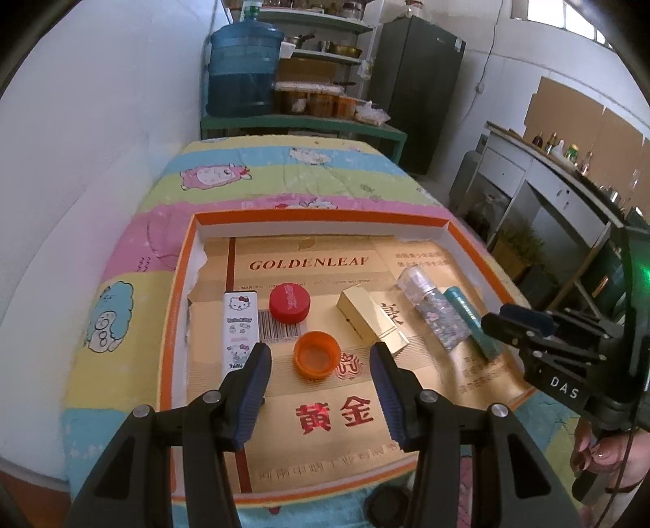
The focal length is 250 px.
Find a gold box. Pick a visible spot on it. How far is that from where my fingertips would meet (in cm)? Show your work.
Where the fingertips would meet: pixel (321, 348), depth ≈ 13.1 cm
Gold box: pixel (371, 323), depth ≈ 16.9 cm
Forward = object depth - fingertip depth = 16.9 - 13.1 = 3.8 cm
Right of the fingertips ≈ 3.5 cm
Down from the fingertips ≈ -0.7 cm
Straight-line distance = √(forward² + right² + down²) = √(3.8² + 3.5² + (-0.7)²) = 5.2 cm
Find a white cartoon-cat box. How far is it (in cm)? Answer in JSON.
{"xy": [240, 323], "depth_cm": 15.7}
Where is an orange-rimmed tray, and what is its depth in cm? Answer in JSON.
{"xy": [174, 325], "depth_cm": 14.1}
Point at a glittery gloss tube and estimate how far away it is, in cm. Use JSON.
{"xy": [432, 310], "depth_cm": 19.1}
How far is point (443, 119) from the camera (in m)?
1.639
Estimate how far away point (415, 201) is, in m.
0.388
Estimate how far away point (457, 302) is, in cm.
20.8
